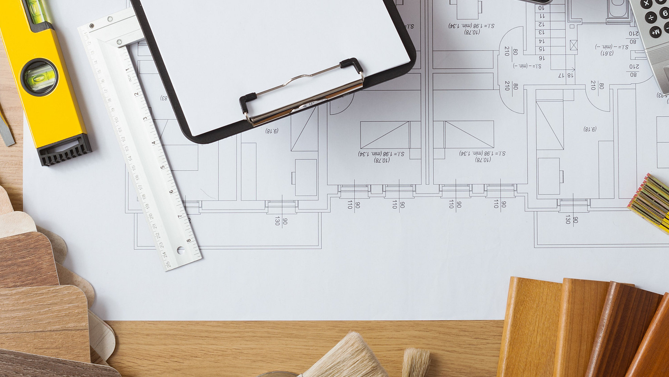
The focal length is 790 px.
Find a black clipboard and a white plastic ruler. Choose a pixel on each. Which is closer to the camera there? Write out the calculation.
Black clipboard: at (262, 88), depth ≈ 74.4 cm
White plastic ruler: at (141, 136), depth ≈ 82.1 cm
Compare the depths: 74.4 < 82.1
Answer: black clipboard
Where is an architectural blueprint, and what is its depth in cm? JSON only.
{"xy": [470, 119], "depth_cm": 82.8}
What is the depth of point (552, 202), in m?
0.819
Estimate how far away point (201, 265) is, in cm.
81.1
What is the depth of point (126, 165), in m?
0.819
